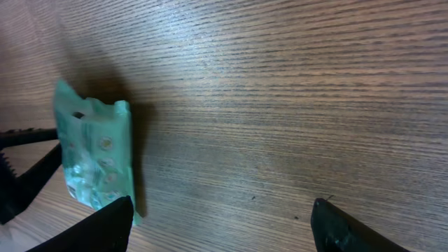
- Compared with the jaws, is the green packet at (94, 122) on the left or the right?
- Left
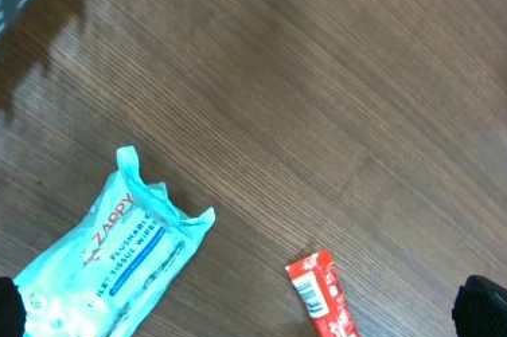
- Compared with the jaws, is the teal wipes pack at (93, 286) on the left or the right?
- Left
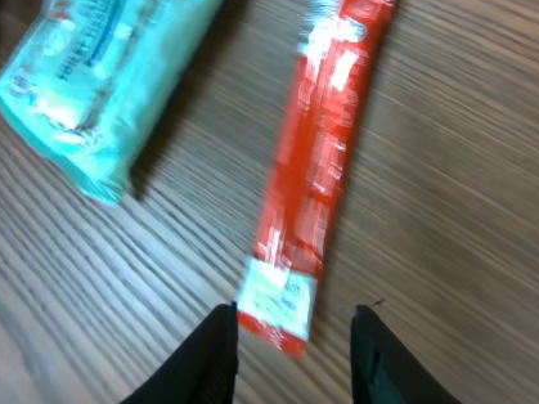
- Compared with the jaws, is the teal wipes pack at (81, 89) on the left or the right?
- Left
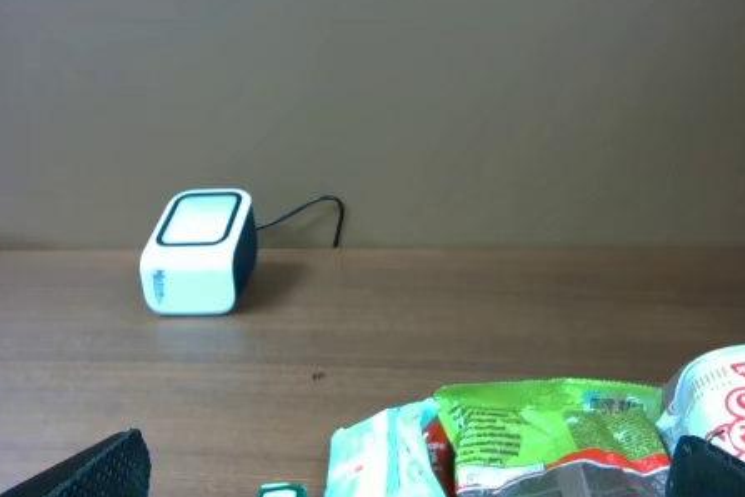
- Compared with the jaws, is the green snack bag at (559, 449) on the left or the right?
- Right
